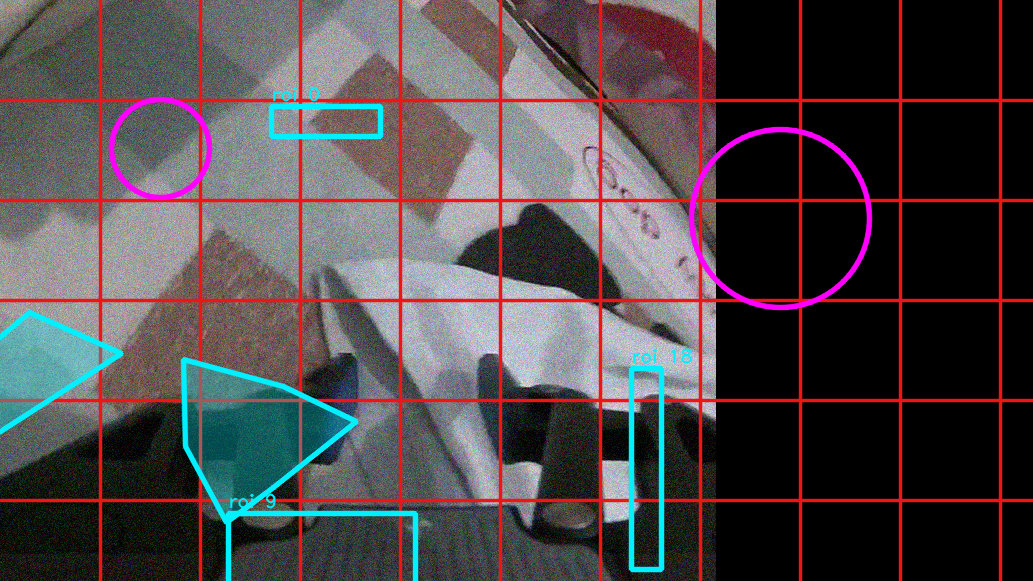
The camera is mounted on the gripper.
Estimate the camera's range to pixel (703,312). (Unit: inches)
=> 13.9 inches
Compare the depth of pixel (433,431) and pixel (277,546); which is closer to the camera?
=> Pixel (277,546)
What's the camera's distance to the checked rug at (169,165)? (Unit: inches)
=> 6.3 inches
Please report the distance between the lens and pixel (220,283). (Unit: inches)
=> 6.2 inches
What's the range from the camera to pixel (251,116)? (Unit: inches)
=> 7.3 inches
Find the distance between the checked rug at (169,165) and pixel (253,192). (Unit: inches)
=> 1.2 inches
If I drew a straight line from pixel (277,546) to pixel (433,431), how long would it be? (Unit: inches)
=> 4.7 inches
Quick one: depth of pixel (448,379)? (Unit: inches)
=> 7.0 inches
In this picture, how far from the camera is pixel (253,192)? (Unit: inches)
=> 6.9 inches
